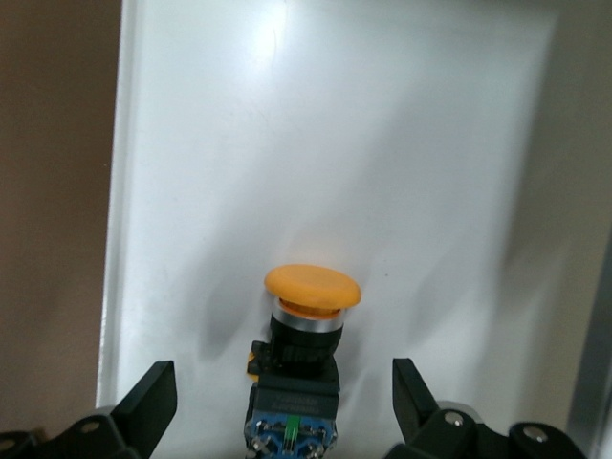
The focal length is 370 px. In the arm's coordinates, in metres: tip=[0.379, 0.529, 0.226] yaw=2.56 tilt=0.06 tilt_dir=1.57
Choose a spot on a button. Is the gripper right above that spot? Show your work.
Button: pixel (303, 335)
Spot straight below the gripper: (285, 325)
Error right in the image ≈ 0.009 m
Error up in the image ≈ -0.005 m
Image right, in the arm's axes = (cos(yaw), sin(yaw)) = (cos(2.56), sin(2.56)) = (-0.836, 0.549)
Image up, in the arm's axes = (-sin(yaw), cos(yaw)) = (-0.549, -0.836)
Move = error right × image right + error up × image up = 0.009 × (-0.836, 0.549) + (-0.005) × (-0.549, -0.836) = (-0.005, 0.009) m
Goal = tip + move = (0.379, 0.529) + (-0.005, 0.009) = (0.374, 0.538) m
Distance to move = √((-0.005)² + 0.009²) = 0.010 m
Lined up (within 0.02 m)? 0.010 < 0.02, so yes
